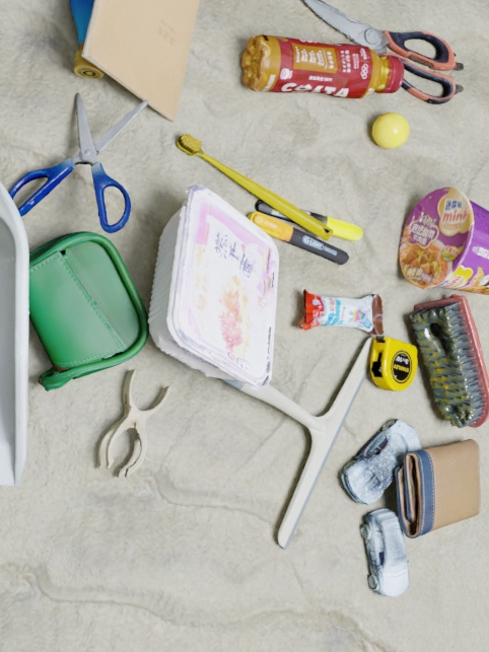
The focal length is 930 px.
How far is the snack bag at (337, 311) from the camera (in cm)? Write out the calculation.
Edges: (303, 309), (382, 316)
True size ≈ 8.4 cm
Size in pixels = √((382 - 303)² + (316 - 309)²) = 79 px
Depth = focal length × true size / size in pixels = 930 × 8.4 / 79 = 98.9 cm
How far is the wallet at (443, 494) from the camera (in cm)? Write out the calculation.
Edges: (474, 440), (407, 536)
True size ≈ 12.4 cm
Size in pixels = √((474 - 407)² + (536 - 440)²) = 117 px
Depth = focal length × true size / size in pixels = 930 × 12.4 / 117 = 98.6 cm
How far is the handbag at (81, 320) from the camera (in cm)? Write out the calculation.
Edges: (79, 232), (79, 378)
True size ≈ 13.6 cm
Size in pixels = 378 - 232 = 146 px
Depth = focal length × true size / size in pixels = 930 × 13.6 / 146 = 86.6 cm
